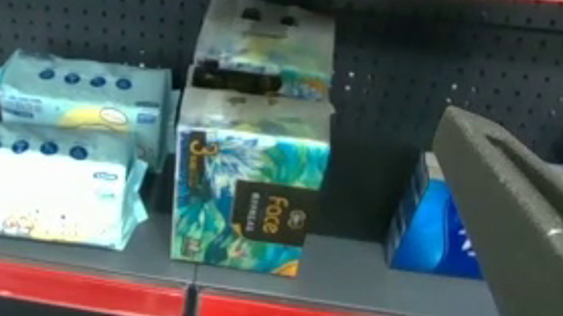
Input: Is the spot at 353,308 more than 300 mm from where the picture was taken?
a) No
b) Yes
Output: b
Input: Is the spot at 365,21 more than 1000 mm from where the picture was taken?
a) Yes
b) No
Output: b
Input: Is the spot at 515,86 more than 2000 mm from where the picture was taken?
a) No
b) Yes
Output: a
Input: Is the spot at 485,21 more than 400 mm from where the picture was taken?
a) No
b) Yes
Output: b
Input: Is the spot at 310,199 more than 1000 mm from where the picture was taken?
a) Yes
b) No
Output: b
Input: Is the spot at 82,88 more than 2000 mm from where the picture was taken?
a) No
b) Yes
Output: a
